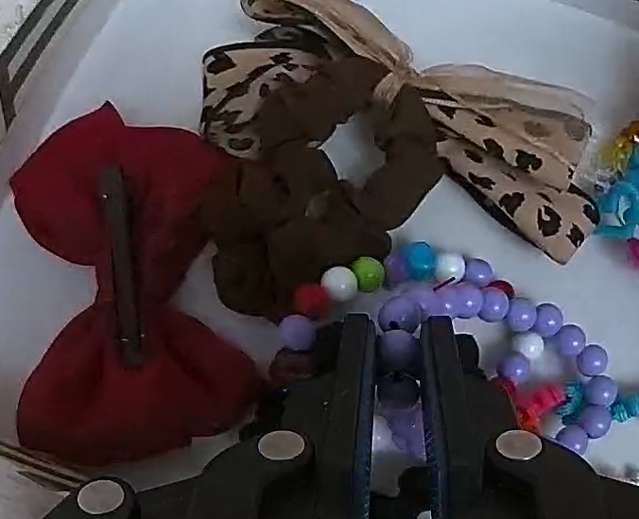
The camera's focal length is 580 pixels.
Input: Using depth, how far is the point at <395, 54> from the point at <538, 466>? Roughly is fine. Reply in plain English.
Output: The Euclidean distance from the point at <395, 54> to the point at <538, 466> measures 131 millimetres.
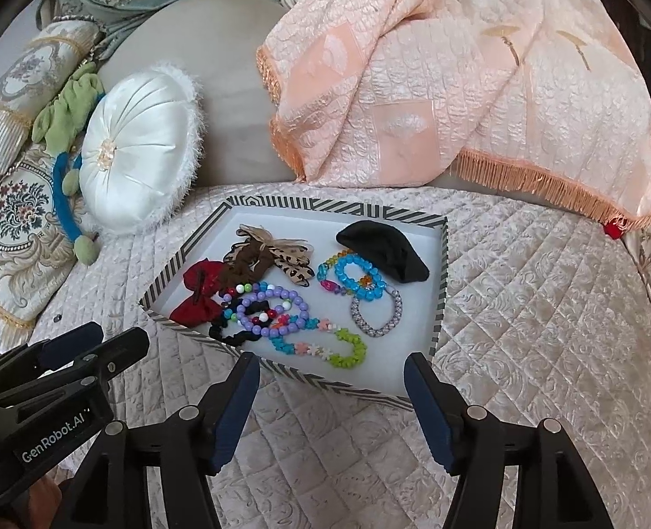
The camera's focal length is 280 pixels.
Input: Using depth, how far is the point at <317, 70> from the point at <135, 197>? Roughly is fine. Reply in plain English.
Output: The Euclidean distance from the point at <317, 70> to the point at <135, 197> measures 390 millimetres.
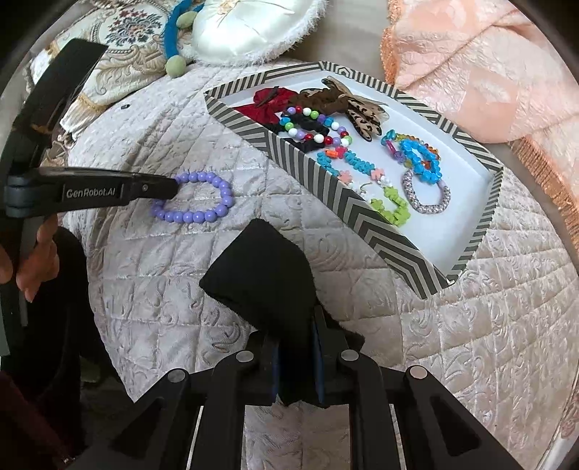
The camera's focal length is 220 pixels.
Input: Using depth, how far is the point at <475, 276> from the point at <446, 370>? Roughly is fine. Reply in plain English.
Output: The Euclidean distance from the point at <475, 276> to the point at <446, 370> measures 90 millimetres.
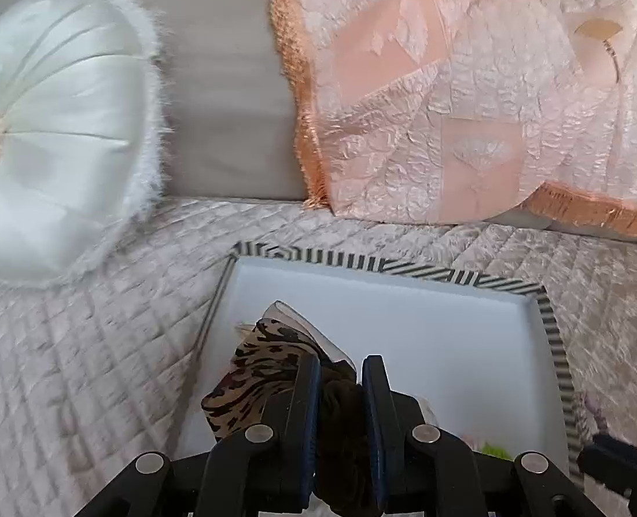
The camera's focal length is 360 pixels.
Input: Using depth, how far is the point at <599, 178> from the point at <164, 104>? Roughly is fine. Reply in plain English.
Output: The Euclidean distance from the point at <599, 178> to the point at <164, 104> measures 549 millimetres.
